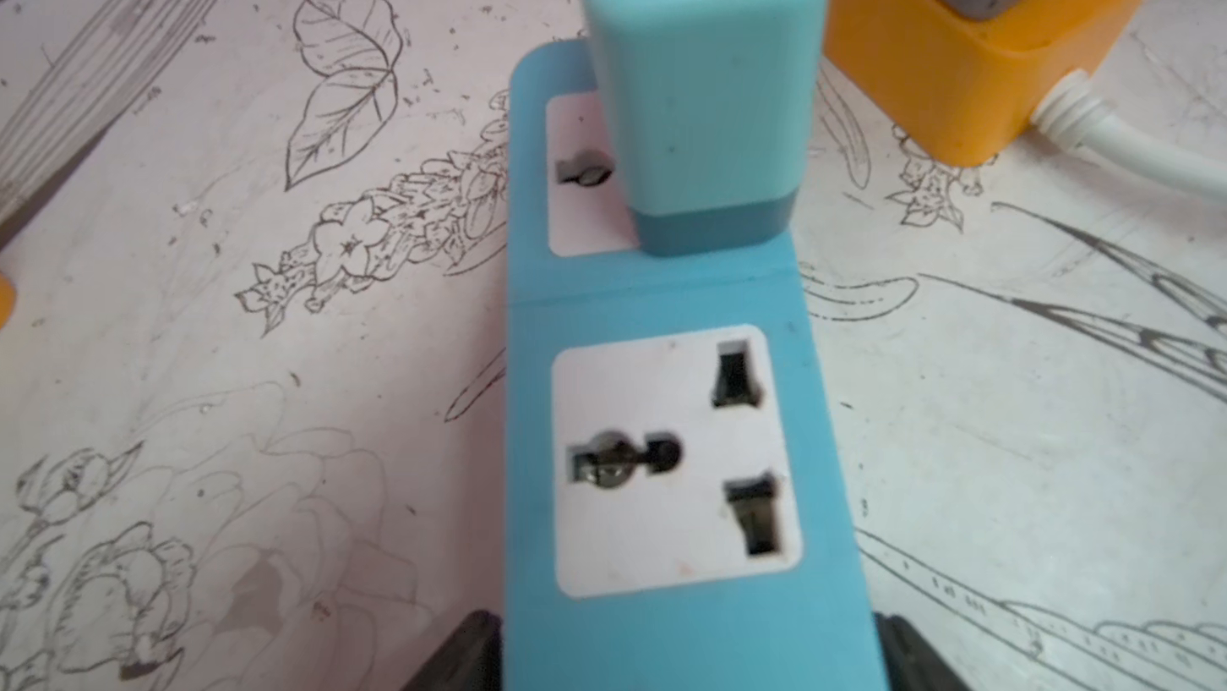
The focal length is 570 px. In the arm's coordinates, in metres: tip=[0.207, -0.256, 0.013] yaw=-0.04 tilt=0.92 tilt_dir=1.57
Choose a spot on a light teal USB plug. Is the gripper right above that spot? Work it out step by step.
Light teal USB plug: pixel (703, 89)
Going straight down, the gripper lands at: (691, 644)
Gap right in the image ≈ 0.005 m
Gap up in the image ≈ 0.051 m
Image right, in the arm's axes = (cos(yaw), sin(yaw)) = (cos(-0.04), sin(-0.04)) = (0.999, -0.040)
Image up, in the arm's axes = (-sin(yaw), cos(yaw)) = (0.040, 0.999)
Move = gap right × image right + gap up × image up = 0.005 × (0.999, -0.040) + 0.051 × (0.040, 0.999) = (0.007, 0.051) m
Target = tip + move = (0.207, -0.256) + (0.007, 0.051) = (0.214, -0.205) m
Distance to move = √(0.007² + 0.051²) = 0.051 m
Lined up (within 0.02 m)? 0.051 ≥ 0.02, so no
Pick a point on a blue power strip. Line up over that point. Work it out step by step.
Blue power strip: pixel (678, 459)
Going straight down, the gripper lands at: (691, 644)
Gap right in the image ≈ 0.000 m
Gap up in the image ≈ 0.022 m
Image right, in the arm's axes = (cos(yaw), sin(yaw)) = (cos(-0.04), sin(-0.04)) = (0.999, -0.040)
Image up, in the arm's axes = (-sin(yaw), cos(yaw)) = (0.040, 0.999)
Move = gap right × image right + gap up × image up = 0.000 × (0.999, -0.040) + 0.022 × (0.040, 0.999) = (0.001, 0.022) m
Target = tip + move = (0.207, -0.256) + (0.001, 0.022) = (0.208, -0.234) m
Distance to move = √(0.001² + 0.022²) = 0.022 m
Lined up already (within 0.02 m)? 0.022 ≥ 0.02, so no
